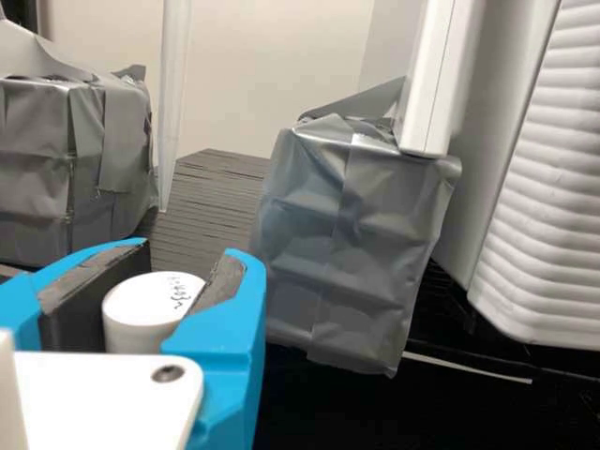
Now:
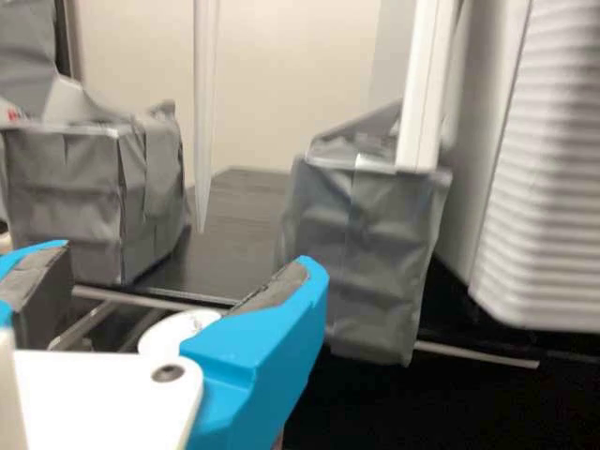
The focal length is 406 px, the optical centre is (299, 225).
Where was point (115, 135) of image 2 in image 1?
[66, 88]
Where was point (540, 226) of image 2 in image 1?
[561, 230]
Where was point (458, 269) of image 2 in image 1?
[456, 274]
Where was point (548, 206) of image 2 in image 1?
[574, 208]
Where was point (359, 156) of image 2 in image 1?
[355, 135]
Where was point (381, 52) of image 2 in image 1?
[375, 35]
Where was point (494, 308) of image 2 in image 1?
[497, 320]
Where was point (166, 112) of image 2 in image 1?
[135, 77]
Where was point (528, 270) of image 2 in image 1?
[541, 279]
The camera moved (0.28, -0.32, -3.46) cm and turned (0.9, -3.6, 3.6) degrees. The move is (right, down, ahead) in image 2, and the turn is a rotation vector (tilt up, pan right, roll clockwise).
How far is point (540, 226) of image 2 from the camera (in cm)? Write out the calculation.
Same point in image 1: (561, 230)
Lens distortion: small
Without the rotation = (561, 230) rotated by (-0.9, 3.6, -3.6) degrees = (599, 219)
Parallax in x = 599 - 540 = 59 px
Pixels from centre = 599 - 299 = 300 px
Depth = (focal length * move right - pixels from centre * move ahead) / parallax = (406 * 0.28 - 300 * (-3.46)) / 59 = (113.68 - (-1038)) / 59 = 1151.68 / 59 = 19.5 cm
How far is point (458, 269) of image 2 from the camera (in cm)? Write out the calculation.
Same point in image 1: (456, 274)
Lens distortion: small
Without the rotation = (456, 274) rotated by (-0.9, 3.6, -3.6) degrees = (489, 271)
Parallax in x = 489 - 458 = 31 px
Pixels from centre = 489 - 299 = 190 px
Depth = (focal length * move right - pixels from centre * move ahead) / parallax = (406 * 0.28 - 190 * (-3.46)) / 31 = (113.68 - (-657.4)) / 31 = 771.08 / 31 = 24.9 cm
